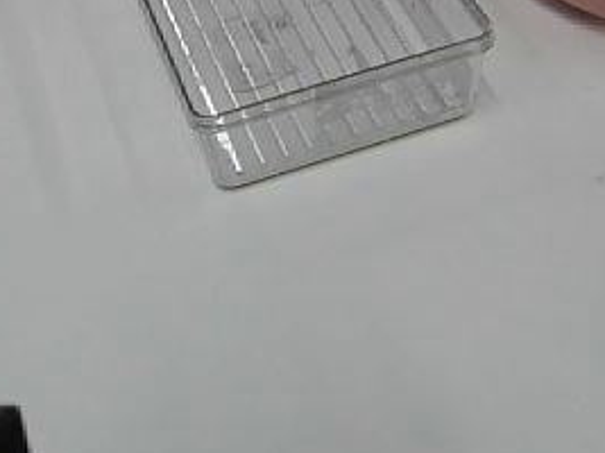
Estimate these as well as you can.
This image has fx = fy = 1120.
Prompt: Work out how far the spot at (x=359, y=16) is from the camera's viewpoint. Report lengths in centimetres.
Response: 54.3cm

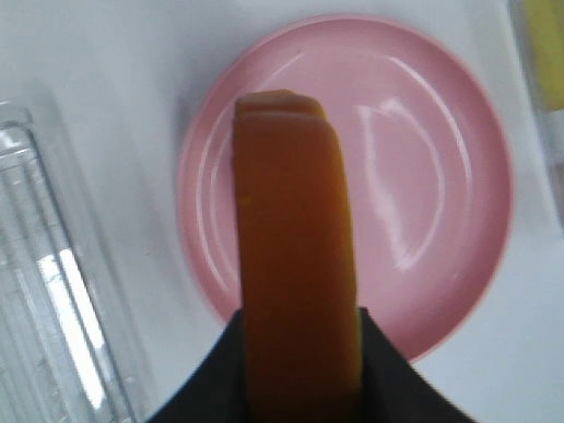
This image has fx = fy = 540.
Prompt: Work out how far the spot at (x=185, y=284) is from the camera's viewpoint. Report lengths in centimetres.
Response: 31.9cm

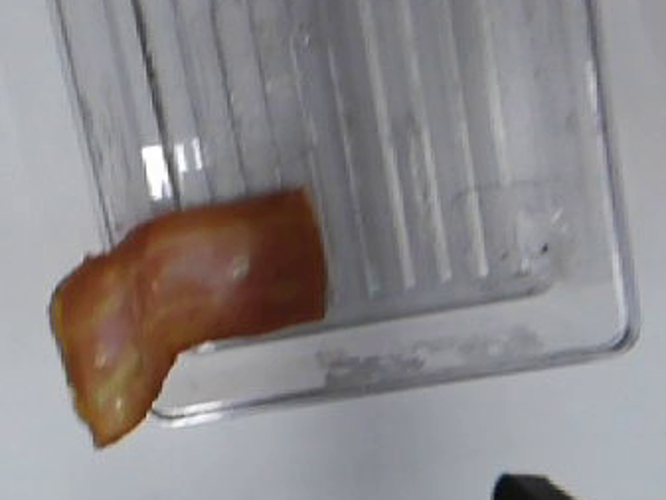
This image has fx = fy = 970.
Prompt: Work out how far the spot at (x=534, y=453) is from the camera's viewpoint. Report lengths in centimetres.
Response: 31.6cm

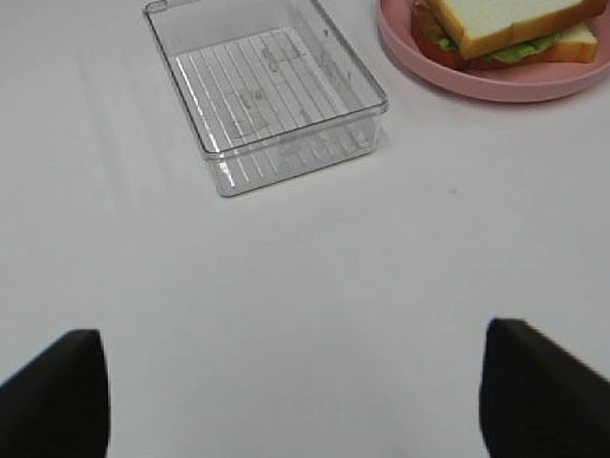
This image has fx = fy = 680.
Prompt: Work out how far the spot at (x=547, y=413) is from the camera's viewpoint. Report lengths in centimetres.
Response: 9.7cm

